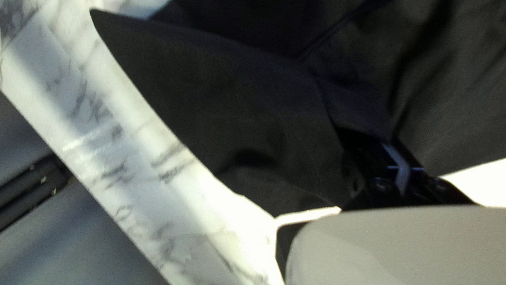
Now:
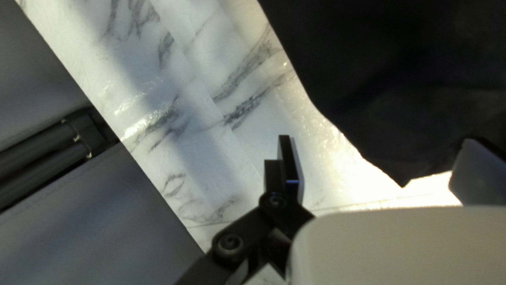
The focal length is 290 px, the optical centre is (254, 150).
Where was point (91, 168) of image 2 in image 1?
[57, 201]
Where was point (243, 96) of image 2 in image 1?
[170, 166]
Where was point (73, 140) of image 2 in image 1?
[41, 181]
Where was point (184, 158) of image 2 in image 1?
[132, 196]
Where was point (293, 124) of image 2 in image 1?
[202, 185]
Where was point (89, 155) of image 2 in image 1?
[54, 191]
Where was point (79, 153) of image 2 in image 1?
[46, 190]
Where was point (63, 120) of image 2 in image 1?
[32, 167]
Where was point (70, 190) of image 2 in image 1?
[40, 221]
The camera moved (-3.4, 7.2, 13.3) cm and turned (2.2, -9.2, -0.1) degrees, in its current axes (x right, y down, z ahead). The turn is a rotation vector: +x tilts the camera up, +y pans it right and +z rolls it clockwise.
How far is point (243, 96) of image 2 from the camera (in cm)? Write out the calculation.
Same point in image 1: (170, 166)
Lens distortion: small
Corrected for the turn = (170, 166) rotated by (-2.2, 9.2, 0.1) degrees = (218, 176)
Parallax in y = 176 - 96 = 80 px
Pixels from centre = 176 - 150 = 26 px
Depth = (focal length * move down - pixels from centre * move ahead) / parallax = (290 * 7.2 - 26 * 13.3) / 80 = (2088 - 345.8) / 80 = 1742.2 / 80 = 21.8 cm
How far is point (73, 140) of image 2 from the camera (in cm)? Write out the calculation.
Same point in image 1: (41, 181)
Lens distortion: small
Corrected for the turn = (41, 181) rotated by (-2.2, 9.2, 0.1) degrees = (105, 189)
Parallax in y = 189 - 140 = 49 px
Pixels from centre = 189 - 150 = 39 px
Depth = (focal length * move down - pixels from centre * move ahead) / parallax = (290 * 7.2 - 39 * 13.3) / 49 = (2088 - 518.7) / 49 = 1569.3 / 49 = 32.0 cm
